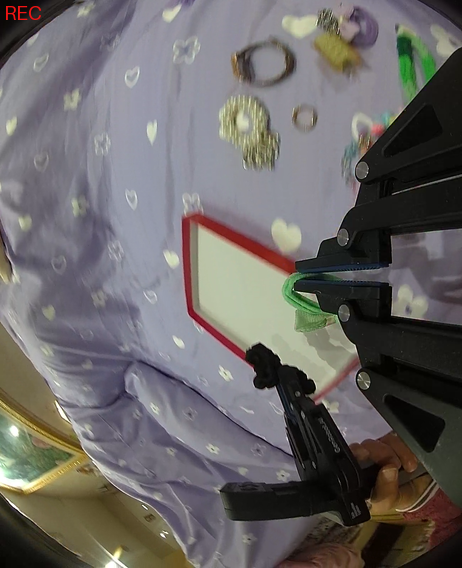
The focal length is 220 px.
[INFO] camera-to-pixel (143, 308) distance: 0.53 metres
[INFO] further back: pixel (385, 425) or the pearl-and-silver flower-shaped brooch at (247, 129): pixel (385, 425)
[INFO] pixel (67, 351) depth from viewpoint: 0.46 metres
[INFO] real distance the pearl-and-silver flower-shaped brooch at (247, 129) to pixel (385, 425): 0.47 metres
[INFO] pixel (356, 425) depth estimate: 0.29 metres
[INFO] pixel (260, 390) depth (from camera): 0.43 metres
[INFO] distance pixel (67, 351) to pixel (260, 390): 0.55 metres
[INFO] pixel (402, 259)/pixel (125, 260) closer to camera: pixel (402, 259)
